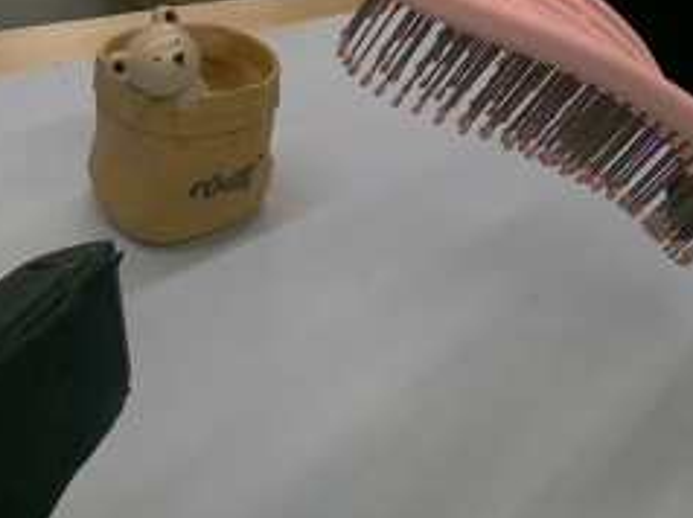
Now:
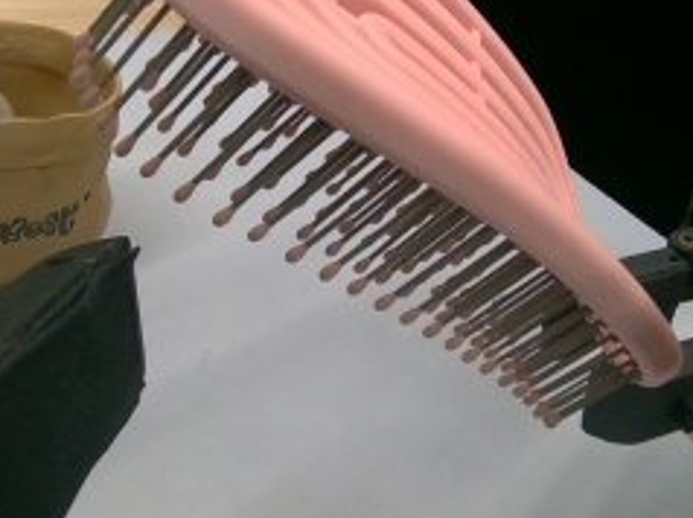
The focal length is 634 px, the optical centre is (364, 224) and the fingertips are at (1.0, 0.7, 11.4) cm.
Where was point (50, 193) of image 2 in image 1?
[236, 153]
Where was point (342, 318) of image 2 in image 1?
[489, 231]
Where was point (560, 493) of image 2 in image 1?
out of view
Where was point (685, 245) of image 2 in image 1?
out of view
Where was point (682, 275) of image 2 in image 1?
out of view
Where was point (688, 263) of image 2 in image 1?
out of view
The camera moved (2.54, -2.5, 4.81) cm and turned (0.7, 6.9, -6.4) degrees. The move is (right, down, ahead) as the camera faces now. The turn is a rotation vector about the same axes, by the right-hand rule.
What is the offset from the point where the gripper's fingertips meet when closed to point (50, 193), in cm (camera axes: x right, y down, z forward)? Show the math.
Match in image 1: (236, 153)
Lens distortion: small
With the camera's turn undone = (236, 153) rotated by (-0.7, -6.9, 6.4) degrees = (163, 140)
Disparity in x = 163 − 50 = 113 px
Pixels from centre = 163 − 364 = -201 px
Depth = (focal length × move right − pixels from centre × move ahead) / disparity = (634 × 2.54 − (-201) × 4.81) / 113 = (1610.36 − (-966.81)) / 113 = 2577.17 / 113 = 22.8 cm
Right of the camera = (x − centre x) × depth / focal length = (50 − 364) × 22.8 / 634 = -11.3 cm
Down from the camera = (y − centre y) × depth / focal length = (193 − 224) × 22.8 / 634 = -1.1 cm
From the fingertips = (right, down, depth) − fingertips = (-11.3, -1.1, 22.8) − (1.0, 0.7, 11.4) = (-12.3, -1.8, 11.4) cm
Between the fingers? no
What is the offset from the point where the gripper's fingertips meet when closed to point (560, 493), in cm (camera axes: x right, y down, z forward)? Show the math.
Match in image 1: out of view, so can't triangulate
Depth by eye ≈ 26.4 cm
Right of the camera = (x − centre x) × depth / focal length = (560 − 364) × 26.4 / 634 = 8.2 cm
Down from the camera = (y − centre y) × depth / focal length = (493 − 224) × 26.4 / 634 = 11.2 cm
From the fingertips = (right, down, depth) − fingertips = (8.2, 11.2, 26.4) − (1.0, 0.7, 11.4) = (7.2, 10.5, 15.0) cm
Between the fingers? no
